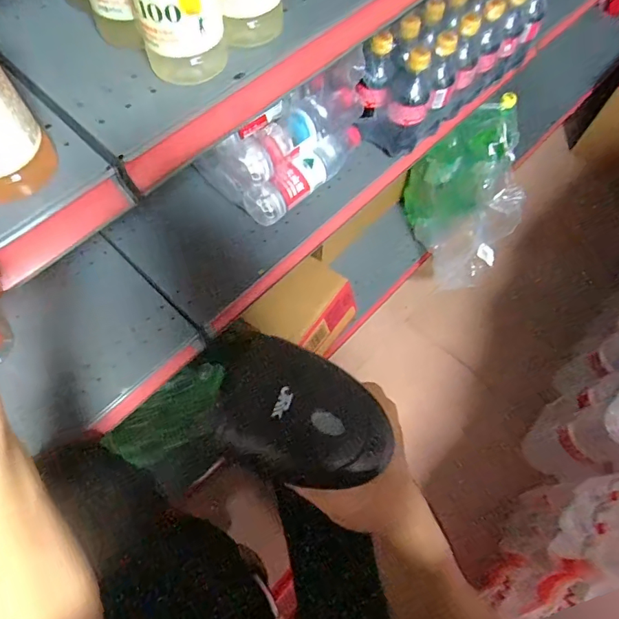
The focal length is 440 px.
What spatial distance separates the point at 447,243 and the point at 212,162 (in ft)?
2.18

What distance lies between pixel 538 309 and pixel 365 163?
685mm

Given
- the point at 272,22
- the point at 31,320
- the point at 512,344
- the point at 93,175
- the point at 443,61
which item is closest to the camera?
the point at 93,175

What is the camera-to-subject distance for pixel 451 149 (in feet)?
3.24

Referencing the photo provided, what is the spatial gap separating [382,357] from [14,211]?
3.651 ft

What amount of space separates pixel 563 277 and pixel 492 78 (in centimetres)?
49.4

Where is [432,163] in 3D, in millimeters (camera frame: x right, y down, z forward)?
(283, -335, 1024)

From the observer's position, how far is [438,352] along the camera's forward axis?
1278mm

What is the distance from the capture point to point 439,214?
106.7 centimetres

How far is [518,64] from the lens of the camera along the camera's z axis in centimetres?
86.7

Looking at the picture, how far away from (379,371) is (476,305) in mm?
337

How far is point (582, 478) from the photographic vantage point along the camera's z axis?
895mm

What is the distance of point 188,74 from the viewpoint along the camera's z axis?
0.36 meters

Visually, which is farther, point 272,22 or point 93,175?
point 272,22

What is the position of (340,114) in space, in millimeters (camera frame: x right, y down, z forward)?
(48, -301, 686)

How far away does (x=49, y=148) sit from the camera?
320 millimetres

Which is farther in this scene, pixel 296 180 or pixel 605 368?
pixel 605 368

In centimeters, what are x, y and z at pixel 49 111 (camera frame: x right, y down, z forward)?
(-20.4, -15.6, 34.2)

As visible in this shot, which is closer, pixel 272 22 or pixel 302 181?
pixel 272 22

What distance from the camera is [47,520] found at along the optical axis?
0.27 metres

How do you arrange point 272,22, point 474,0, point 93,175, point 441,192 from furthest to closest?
1. point 441,192
2. point 474,0
3. point 272,22
4. point 93,175

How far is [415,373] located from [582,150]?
971 millimetres

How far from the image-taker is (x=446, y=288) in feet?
3.93
